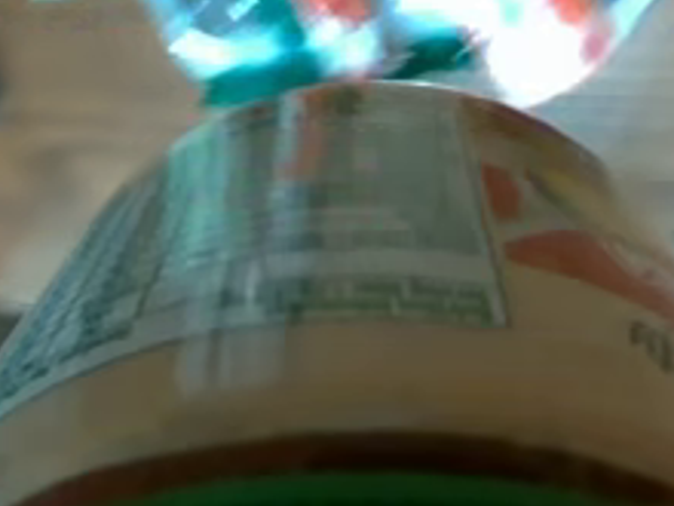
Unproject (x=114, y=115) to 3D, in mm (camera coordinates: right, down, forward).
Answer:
(-107, -67, 482)

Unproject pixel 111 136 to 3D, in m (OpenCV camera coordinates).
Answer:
(-0.112, -0.059, 0.501)

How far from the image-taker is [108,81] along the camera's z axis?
462 mm

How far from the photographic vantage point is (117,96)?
467 millimetres

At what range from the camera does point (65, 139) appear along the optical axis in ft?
1.757

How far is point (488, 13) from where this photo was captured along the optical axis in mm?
221

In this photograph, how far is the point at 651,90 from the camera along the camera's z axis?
0.282 metres

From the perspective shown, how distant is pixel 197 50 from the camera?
375 mm

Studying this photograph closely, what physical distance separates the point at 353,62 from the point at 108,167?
25.1 centimetres

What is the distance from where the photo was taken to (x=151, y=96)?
17.68 inches

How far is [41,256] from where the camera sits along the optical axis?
0.703 metres

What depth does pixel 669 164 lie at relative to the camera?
29.9 centimetres

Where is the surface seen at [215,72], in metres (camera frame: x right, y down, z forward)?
(-0.046, -0.069, 0.379)
